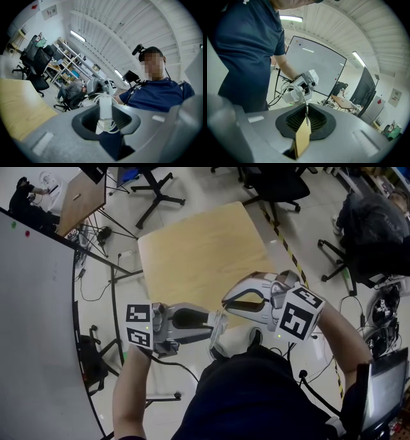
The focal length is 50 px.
The distance from the camera to the spot at pixel column 297, row 41 is 77.5 centimeters.
The depth of the spot at pixel column 328, row 36 is 162.6 centimeters.
Relative to the camera, the spot at pixel column 331, row 56 sits at a depth of 79.4 centimeters.
From the viewpoint of this photo, the spot at pixel column 320, row 102 is 199.3 centimeters away.
In this image, the depth of the spot at pixel column 290, row 38 is roughly 287.3 centimeters.
The distance from the camera to the spot at pixel column 315, row 56 is 81.5 centimeters.
